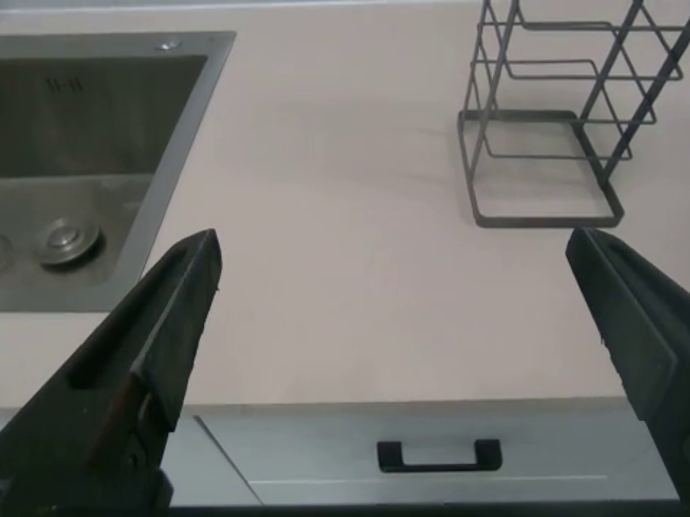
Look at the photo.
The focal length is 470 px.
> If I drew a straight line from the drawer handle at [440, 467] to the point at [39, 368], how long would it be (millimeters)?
roughly 326 millimeters
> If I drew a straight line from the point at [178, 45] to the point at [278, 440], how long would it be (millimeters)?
roughly 512 millimeters
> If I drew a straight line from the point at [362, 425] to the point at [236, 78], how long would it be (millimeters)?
roughly 421 millimeters
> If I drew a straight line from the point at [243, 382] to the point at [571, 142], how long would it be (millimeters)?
roughly 386 millimeters
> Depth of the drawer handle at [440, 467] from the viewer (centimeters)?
roughly 41.1 centimeters
